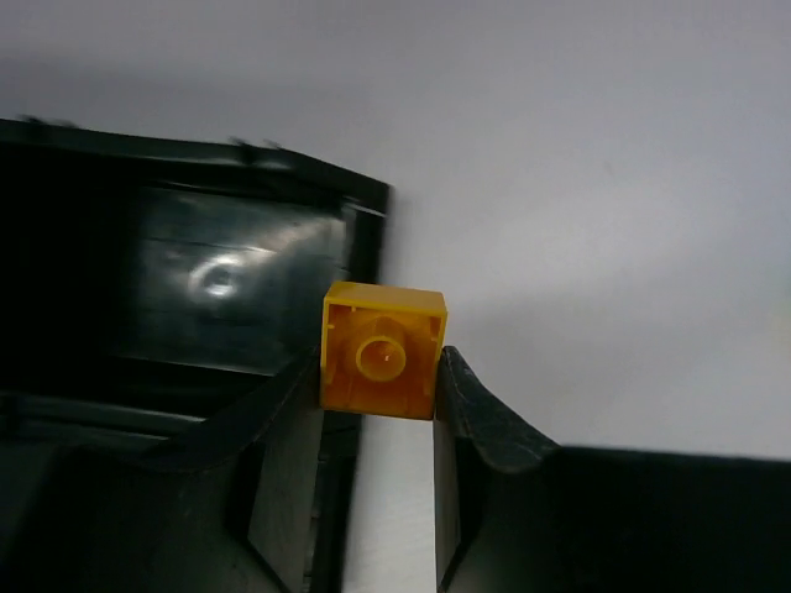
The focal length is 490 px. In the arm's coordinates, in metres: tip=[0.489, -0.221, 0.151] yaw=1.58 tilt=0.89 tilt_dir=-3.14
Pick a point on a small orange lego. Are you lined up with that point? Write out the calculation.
Small orange lego: pixel (383, 351)
Going straight down, the gripper lands at: (372, 358)
Offset right in the image ~ 0.003 m
Offset up in the image ~ 0.004 m
Image right, in the arm's axes = (cos(yaw), sin(yaw)) = (cos(1.58), sin(1.58)) = (-0.009, 1.000)
Image up, in the arm's axes = (-sin(yaw), cos(yaw)) = (-1.000, -0.009)
Move = offset right * image right + offset up * image up = 0.003 * (-0.009, 1.000) + 0.004 * (-1.000, -0.009) = (-0.004, 0.003) m
Goal = tip + move = (0.489, -0.221) + (-0.004, 0.003) = (0.485, -0.218) m
Distance to move = sqrt((-0.004)**2 + 0.003**2) = 0.005 m
Lined up (within 0.02 m)? 0.005 < 0.02, so yes
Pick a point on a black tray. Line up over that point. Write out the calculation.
Black tray: pixel (365, 188)
Going straight down, the gripper lands at: (372, 358)
Offset right in the image ~ -0.006 m
Offset up in the image ~ 0.070 m
Image right, in the arm's axes = (cos(yaw), sin(yaw)) = (cos(1.58), sin(1.58)) = (-0.009, 1.000)
Image up, in the arm's axes = (-sin(yaw), cos(yaw)) = (-1.000, -0.009)
Move = offset right * image right + offset up * image up = -0.006 * (-0.009, 1.000) + 0.070 * (-1.000, -0.009) = (-0.070, -0.007) m
Goal = tip + move = (0.489, -0.221) + (-0.070, -0.007) = (0.419, -0.228) m
Distance to move = sqrt((-0.070)**2 + (-0.007)**2) = 0.070 m
Lined up already (within 0.02 m)? 0.070 >= 0.02, so no
